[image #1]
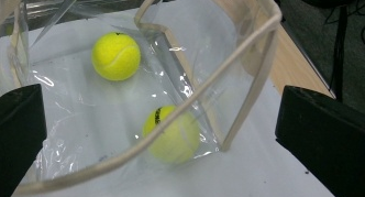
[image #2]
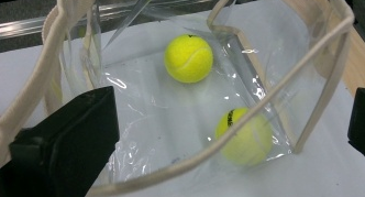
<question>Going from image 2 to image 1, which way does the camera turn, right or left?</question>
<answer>right</answer>
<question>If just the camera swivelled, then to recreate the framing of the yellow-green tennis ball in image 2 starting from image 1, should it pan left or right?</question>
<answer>left</answer>
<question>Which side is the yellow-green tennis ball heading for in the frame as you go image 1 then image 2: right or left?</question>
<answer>right</answer>
